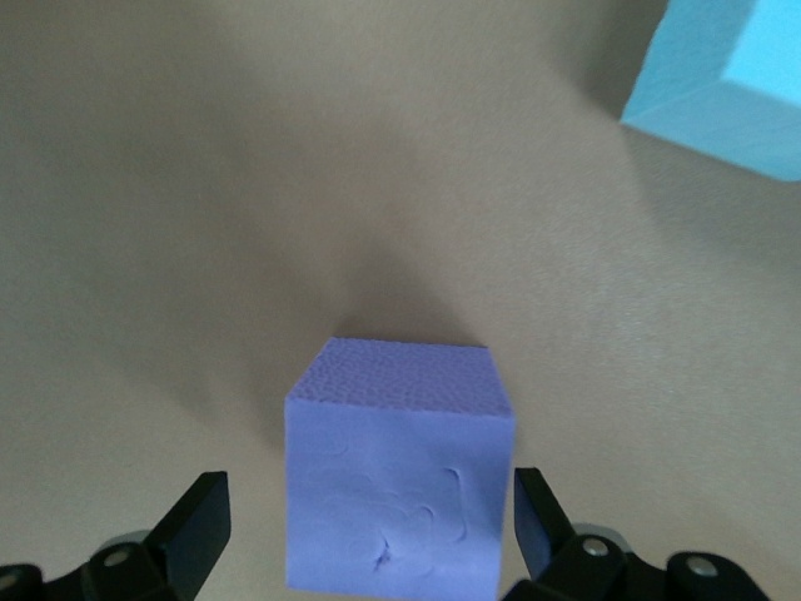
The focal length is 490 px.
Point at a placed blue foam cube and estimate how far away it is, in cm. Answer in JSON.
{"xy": [402, 426], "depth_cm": 12.3}
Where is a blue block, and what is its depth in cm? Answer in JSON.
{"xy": [716, 93], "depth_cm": 11.3}
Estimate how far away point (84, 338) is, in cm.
18.8
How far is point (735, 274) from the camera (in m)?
0.170
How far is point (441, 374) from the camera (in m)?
0.149
